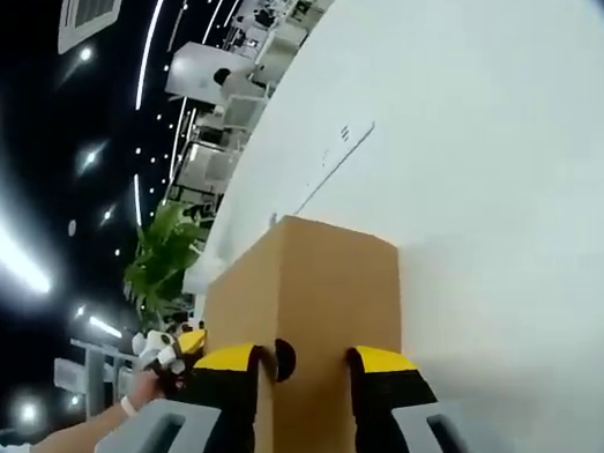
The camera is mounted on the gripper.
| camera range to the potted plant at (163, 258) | 0.630 m. |
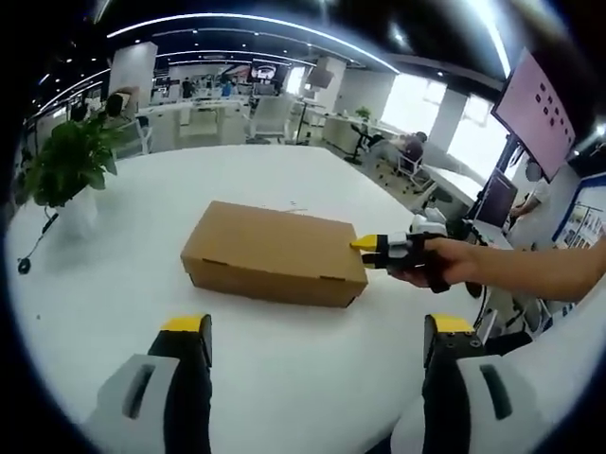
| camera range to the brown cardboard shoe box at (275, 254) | 0.309 m. |
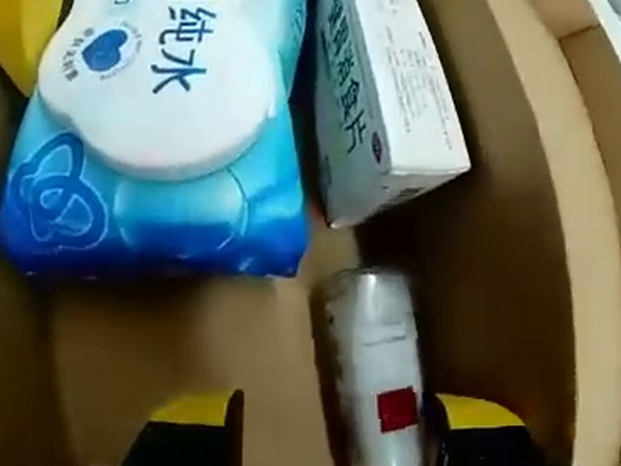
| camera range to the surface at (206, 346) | 0.126 m. |
